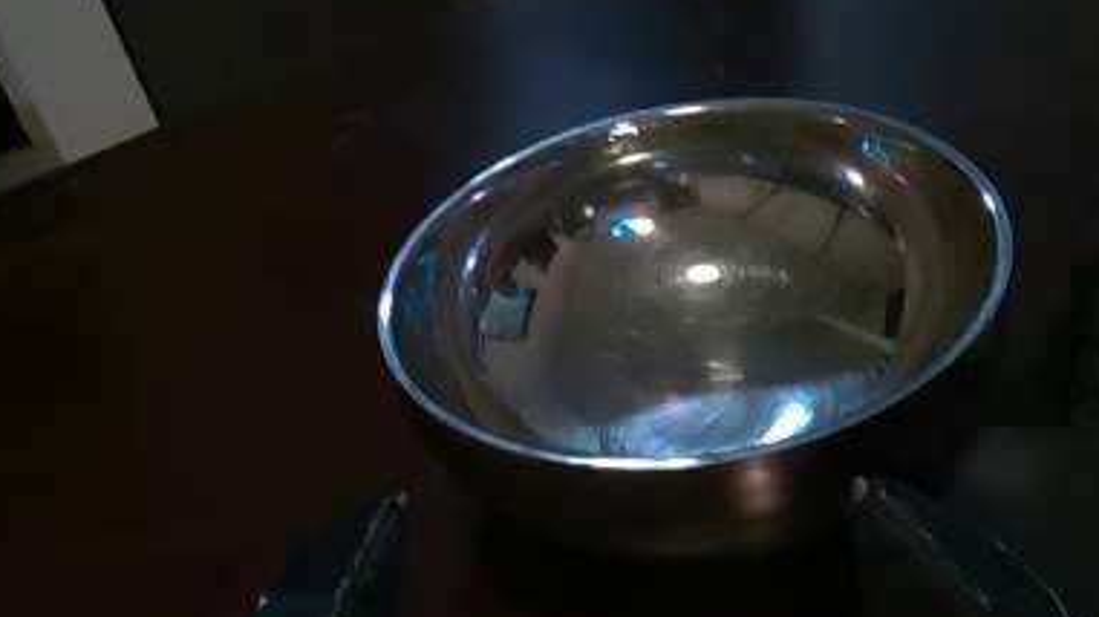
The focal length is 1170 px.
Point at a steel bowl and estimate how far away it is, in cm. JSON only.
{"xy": [702, 309], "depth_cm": 34.1}
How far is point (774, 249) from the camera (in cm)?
34.4
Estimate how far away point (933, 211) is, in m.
0.312
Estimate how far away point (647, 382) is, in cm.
32.5
